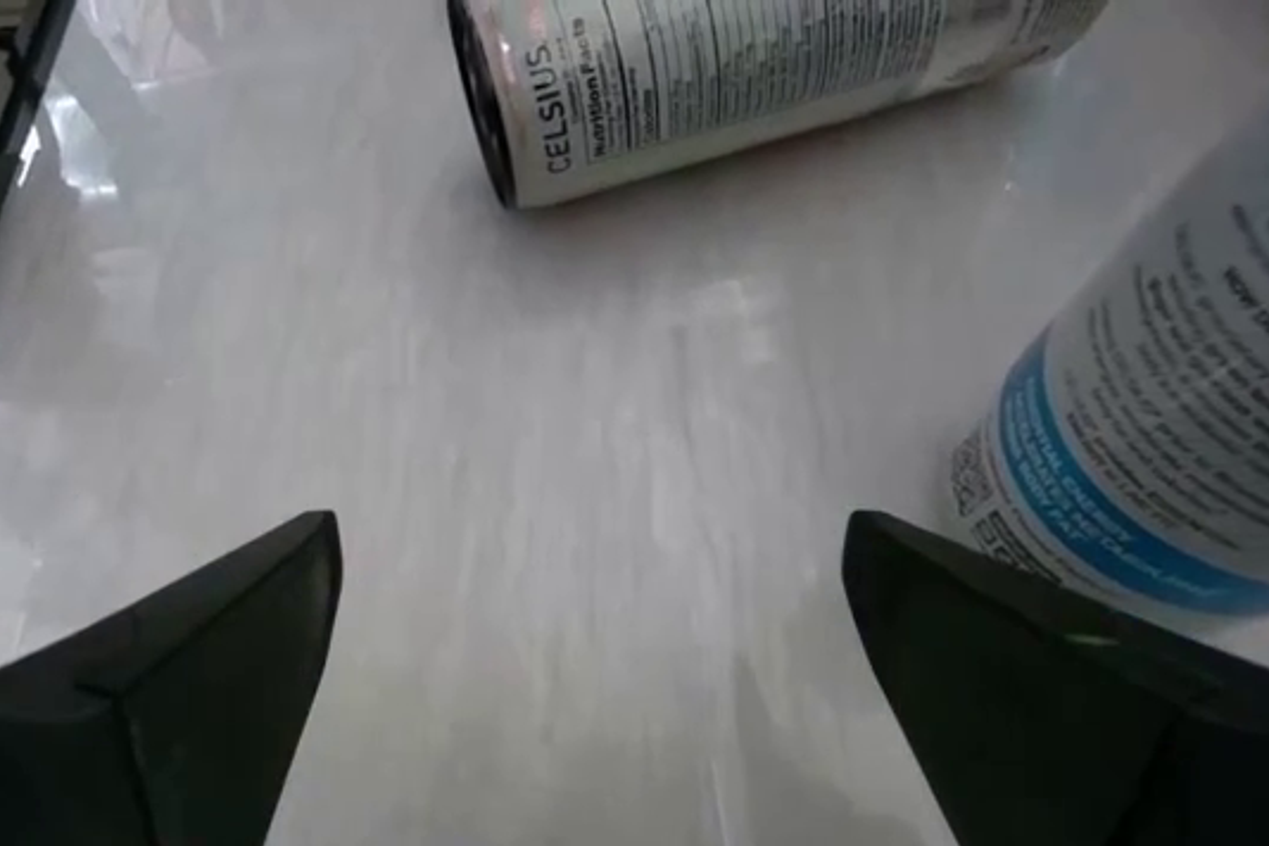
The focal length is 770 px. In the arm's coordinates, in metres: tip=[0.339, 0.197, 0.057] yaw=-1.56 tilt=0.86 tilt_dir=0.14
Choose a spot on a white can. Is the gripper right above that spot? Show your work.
White can: pixel (1125, 462)
Where the gripper would land: (621, 649)
Gap right in the image ≈ 0.076 m
Gap up in the image ≈ 0.012 m
Image right, in the arm's axes = (cos(yaw), sin(yaw)) = (cos(-1.56), sin(-1.56)) = (0.011, -1.000)
Image up, in the arm's axes = (-sin(yaw), cos(yaw)) = (1.000, 0.011)
Move = gap right * image right + gap up * image up = 0.076 * (0.011, -1.000) + 0.012 * (1.000, 0.011) = (0.013, -0.076) m
New position = tip + move = (0.339, 0.197) + (0.013, -0.076) = (0.352, 0.121) m
Length of the move = sqrt(0.013^2 + (-0.076)^2) = 0.077 m
Lined up (within 0.02 m)? 0.077 >= 0.02, so no
